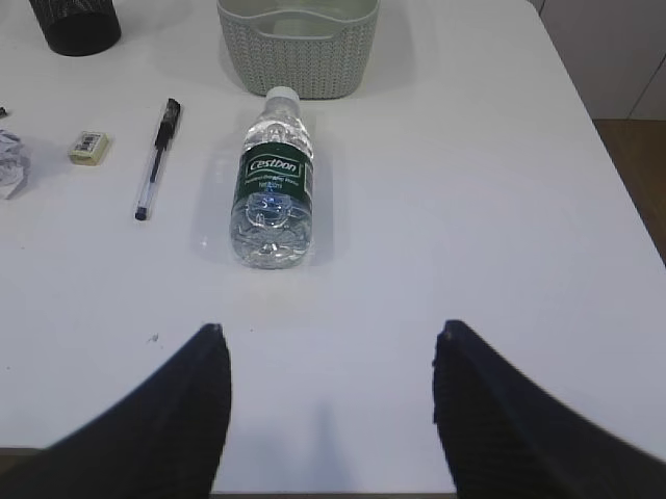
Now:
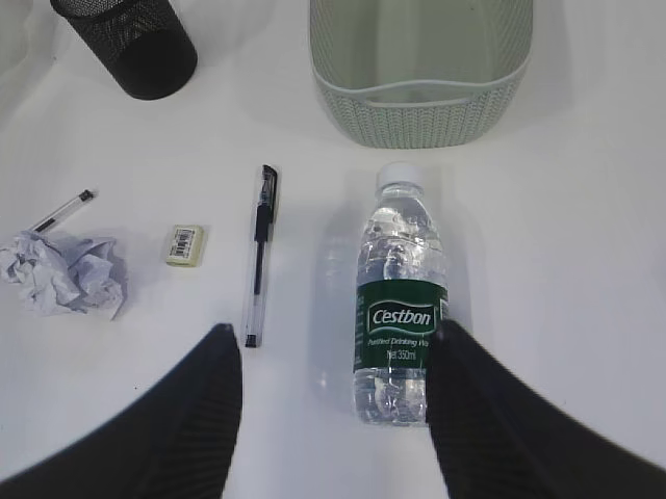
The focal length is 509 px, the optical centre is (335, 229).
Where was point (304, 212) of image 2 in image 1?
[201, 133]
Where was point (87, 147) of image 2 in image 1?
[8, 83]
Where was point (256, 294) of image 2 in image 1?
[151, 182]
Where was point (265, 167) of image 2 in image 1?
[170, 100]
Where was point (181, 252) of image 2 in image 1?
[85, 148]
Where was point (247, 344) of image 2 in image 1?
[137, 214]
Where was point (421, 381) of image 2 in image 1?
[287, 203]
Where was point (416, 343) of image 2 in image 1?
[283, 179]
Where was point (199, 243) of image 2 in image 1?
[102, 147]
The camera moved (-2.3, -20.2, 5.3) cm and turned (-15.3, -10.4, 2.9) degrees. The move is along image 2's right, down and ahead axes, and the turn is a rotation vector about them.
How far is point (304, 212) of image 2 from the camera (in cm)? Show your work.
Same point in image 1: (201, 133)
Lens distortion: small
With the camera's turn undone = (201, 133) rotated by (15.3, 10.4, -2.9) degrees = (281, -8)
Parallax in y = -8 − 212 = -220 px
Pixels from centre = -8 − 229 = -237 px
Depth = (focal length × move down − pixels from centre × move ahead) ÷ parallax = (509 × (-20.2) − (-237) × 5.3) ÷ (-220) = (-10281.8 − (-1256.1)) ÷ (-220) = -9025.7 ÷ (-220) = 41.0 cm
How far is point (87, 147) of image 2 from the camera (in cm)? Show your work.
Same point in image 1: (8, 83)
Lens distortion: small
With the camera's turn undone = (8, 83) rotated by (15.3, 10.4, -2.9) degrees = (89, -41)
Parallax in y = -41 − 147 = -188 px
Pixels from centre = -41 − 229 = -270 px
Depth = (focal length × move down − pixels from centre × move ahead) ÷ parallax = (509 × (-20.2) − (-270) × 5.3) ÷ (-188) = (-10281.8 − (-1431)) ÷ (-188) = -8850.8 ÷ (-188) = 47.1 cm
